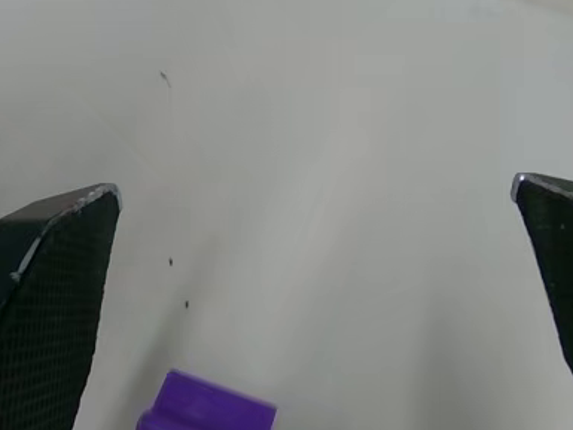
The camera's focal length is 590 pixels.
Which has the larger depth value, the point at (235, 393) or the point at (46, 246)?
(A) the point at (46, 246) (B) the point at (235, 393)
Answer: (B) the point at (235, 393)
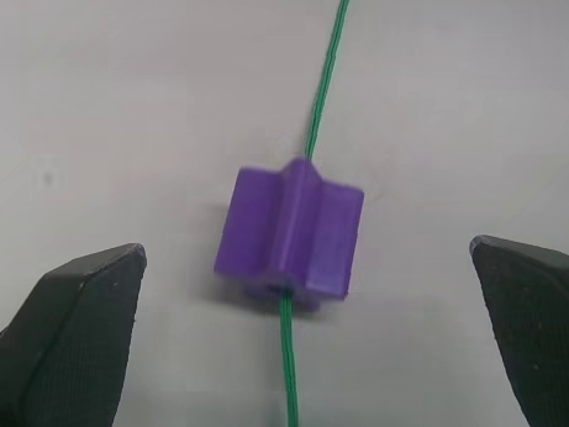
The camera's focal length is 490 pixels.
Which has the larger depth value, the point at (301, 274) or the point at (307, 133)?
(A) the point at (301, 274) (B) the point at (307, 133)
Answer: (B) the point at (307, 133)
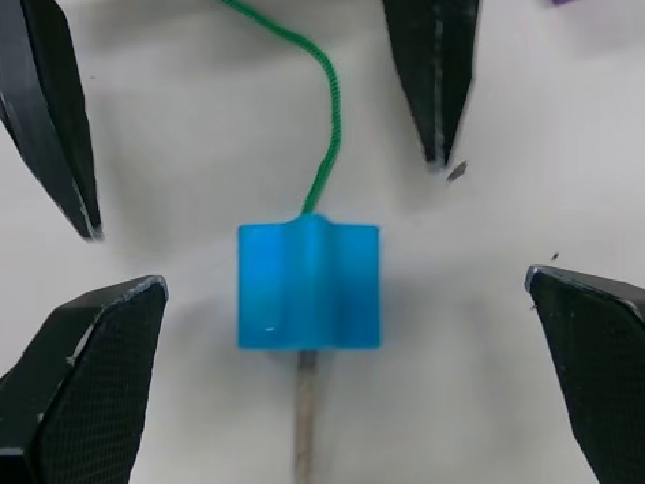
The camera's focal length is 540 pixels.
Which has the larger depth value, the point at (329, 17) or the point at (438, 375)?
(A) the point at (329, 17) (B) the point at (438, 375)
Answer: (A) the point at (329, 17)
